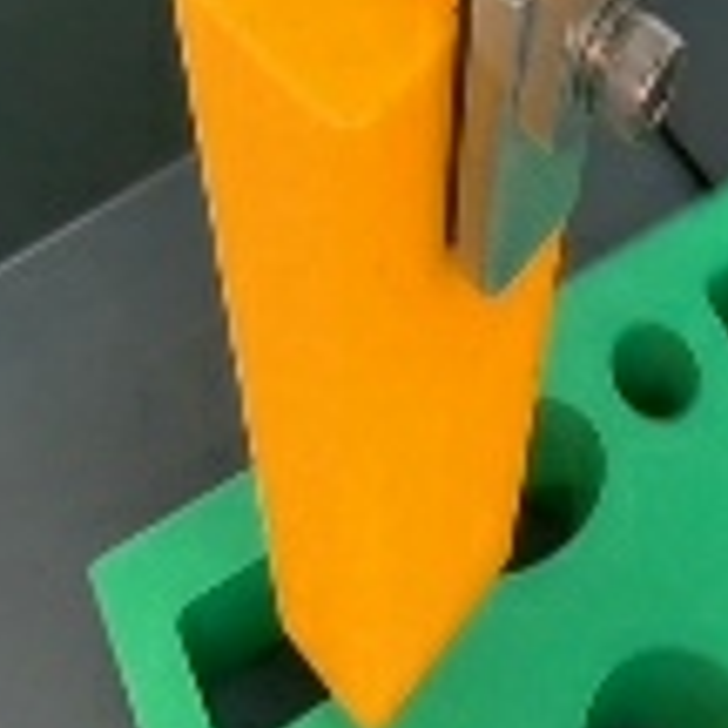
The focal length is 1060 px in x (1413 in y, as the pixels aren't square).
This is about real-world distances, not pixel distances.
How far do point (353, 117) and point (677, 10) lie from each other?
333 mm

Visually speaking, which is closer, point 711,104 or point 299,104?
point 299,104

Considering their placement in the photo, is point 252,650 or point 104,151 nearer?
point 252,650

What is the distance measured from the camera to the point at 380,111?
0.114 meters

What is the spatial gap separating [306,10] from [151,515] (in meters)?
0.247

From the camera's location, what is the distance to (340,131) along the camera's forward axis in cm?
11.3

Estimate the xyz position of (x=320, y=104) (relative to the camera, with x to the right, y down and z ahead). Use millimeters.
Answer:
(-5, -21, 114)

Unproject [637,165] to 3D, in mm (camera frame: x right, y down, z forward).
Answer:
(107, -59, 415)

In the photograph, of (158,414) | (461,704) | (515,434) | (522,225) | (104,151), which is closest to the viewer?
(522,225)

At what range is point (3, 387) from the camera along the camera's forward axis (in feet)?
1.192

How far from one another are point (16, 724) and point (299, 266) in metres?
0.224

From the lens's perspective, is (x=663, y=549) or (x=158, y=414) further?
(x=158, y=414)

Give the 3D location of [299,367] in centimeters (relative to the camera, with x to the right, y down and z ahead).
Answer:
(-0.9, 0.0, 15.4)

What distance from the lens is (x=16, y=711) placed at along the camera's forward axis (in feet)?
1.044

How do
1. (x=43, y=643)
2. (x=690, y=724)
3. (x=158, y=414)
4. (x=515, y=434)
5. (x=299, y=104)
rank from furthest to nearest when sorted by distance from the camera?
1. (x=158, y=414)
2. (x=43, y=643)
3. (x=690, y=724)
4. (x=515, y=434)
5. (x=299, y=104)

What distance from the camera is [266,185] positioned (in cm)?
13.0

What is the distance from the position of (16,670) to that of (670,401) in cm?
21.4

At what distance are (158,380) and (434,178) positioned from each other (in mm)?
251

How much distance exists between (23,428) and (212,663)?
0.323 ft

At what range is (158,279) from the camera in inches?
15.10

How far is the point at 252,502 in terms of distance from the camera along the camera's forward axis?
11.54 inches

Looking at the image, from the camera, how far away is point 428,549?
198mm

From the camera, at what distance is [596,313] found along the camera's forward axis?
32.4cm
